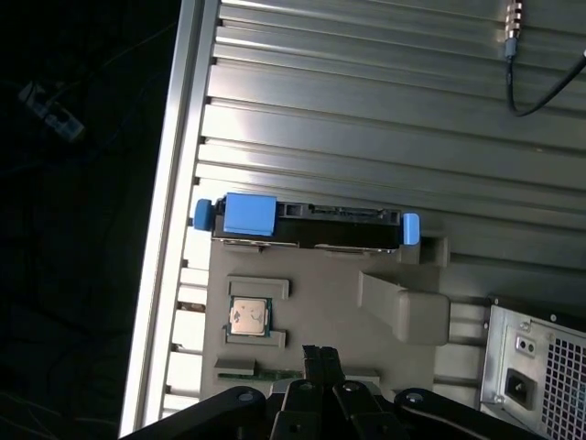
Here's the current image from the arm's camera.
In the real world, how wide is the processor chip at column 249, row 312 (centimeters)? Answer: roughly 3.4cm
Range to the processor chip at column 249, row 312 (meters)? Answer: I'd say 0.328m.
